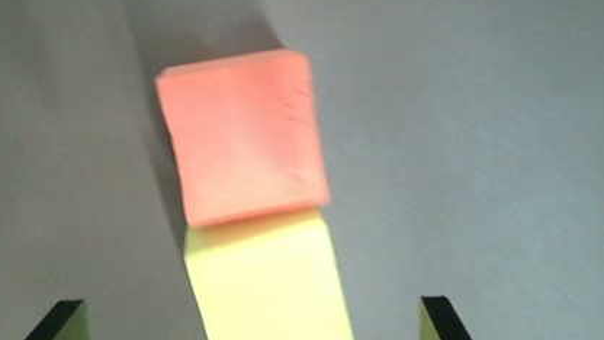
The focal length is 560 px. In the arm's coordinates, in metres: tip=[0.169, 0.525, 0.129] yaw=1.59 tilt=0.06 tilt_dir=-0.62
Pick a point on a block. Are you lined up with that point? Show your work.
Block: pixel (238, 115)
Where the gripper would land: (271, 213)
Error right in the picture ≈ -0.012 m
Error up in the picture ≈ 0.041 m
Picture right, in the arm's axes = (cos(yaw), sin(yaw)) = (cos(1.59), sin(1.59)) = (-0.019, 1.000)
Picture up, in the arm's axes = (-sin(yaw), cos(yaw)) = (-1.000, -0.019)
Move = error right * picture right + error up * picture up = -0.012 * (-0.019, 1.000) + 0.041 * (-1.000, -0.019) = (-0.041, -0.013) m
Target = tip + move = (0.169, 0.525) + (-0.041, -0.013) = (0.128, 0.512) m
Distance to move = sqrt((-0.041)^2 + (-0.013)^2) = 0.043 m
Lined up (within 0.02 m)? 0.043 >= 0.02, so no
